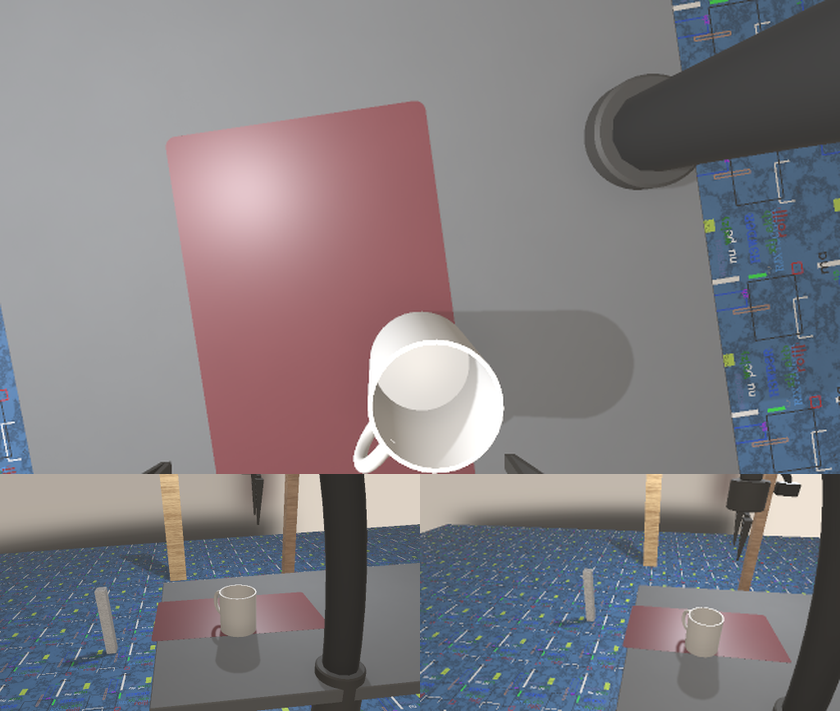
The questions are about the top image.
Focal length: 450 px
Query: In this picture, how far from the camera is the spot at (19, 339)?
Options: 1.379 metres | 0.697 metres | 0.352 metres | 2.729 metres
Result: 0.352 metres
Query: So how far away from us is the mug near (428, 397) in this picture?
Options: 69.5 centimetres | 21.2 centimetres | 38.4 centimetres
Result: 38.4 centimetres
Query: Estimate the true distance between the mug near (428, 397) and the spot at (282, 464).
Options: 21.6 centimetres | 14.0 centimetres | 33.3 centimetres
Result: 14.0 centimetres
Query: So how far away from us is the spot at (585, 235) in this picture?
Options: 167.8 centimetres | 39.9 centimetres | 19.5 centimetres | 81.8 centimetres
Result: 39.9 centimetres
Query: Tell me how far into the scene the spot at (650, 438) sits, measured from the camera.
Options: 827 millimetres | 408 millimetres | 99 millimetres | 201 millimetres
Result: 408 millimetres
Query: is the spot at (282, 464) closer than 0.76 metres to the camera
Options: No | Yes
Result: Yes
